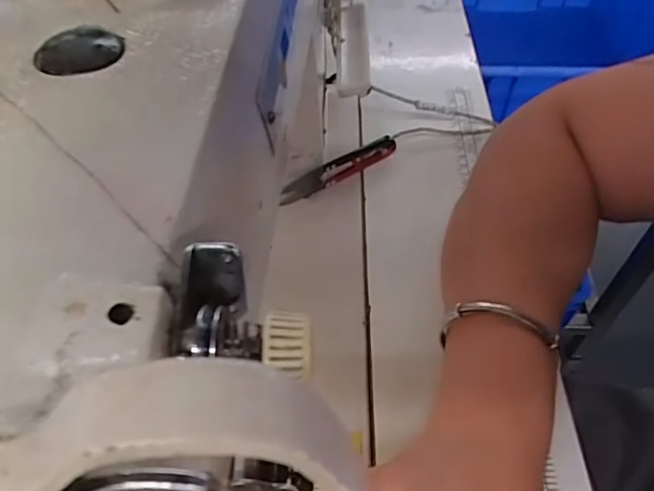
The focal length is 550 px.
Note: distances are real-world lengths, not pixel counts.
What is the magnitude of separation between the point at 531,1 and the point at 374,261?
0.852 m

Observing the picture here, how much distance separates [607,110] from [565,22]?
0.846 m

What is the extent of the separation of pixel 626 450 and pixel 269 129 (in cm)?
42.2

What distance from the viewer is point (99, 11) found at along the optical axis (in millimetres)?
149

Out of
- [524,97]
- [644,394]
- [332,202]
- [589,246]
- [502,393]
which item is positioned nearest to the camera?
[502,393]

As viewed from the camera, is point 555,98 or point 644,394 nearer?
point 555,98

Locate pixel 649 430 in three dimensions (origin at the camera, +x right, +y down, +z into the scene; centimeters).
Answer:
(26.5, 15.2, 44.9)

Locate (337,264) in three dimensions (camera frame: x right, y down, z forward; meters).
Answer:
(0.007, 0.013, 0.373)

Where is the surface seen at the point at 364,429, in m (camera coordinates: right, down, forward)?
(0.021, 0.102, 0.304)

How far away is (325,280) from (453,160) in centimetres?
15.5

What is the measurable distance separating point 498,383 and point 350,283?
125 mm

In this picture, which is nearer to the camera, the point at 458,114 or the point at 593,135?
the point at 593,135

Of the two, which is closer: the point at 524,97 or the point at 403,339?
the point at 403,339

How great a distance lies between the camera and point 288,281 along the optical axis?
0.357 meters

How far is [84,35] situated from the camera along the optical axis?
0.143 meters

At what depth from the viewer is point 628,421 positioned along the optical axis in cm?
45.5

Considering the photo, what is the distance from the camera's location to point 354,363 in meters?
0.329

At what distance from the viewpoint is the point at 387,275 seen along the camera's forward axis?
36.4 cm

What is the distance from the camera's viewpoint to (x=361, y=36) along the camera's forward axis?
0.431m

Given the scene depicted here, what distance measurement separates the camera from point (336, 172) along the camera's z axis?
0.406 meters

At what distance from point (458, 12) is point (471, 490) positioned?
20.40 inches

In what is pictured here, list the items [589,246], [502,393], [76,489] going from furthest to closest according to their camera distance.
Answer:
[589,246] → [502,393] → [76,489]

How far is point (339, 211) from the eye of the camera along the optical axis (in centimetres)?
40.9
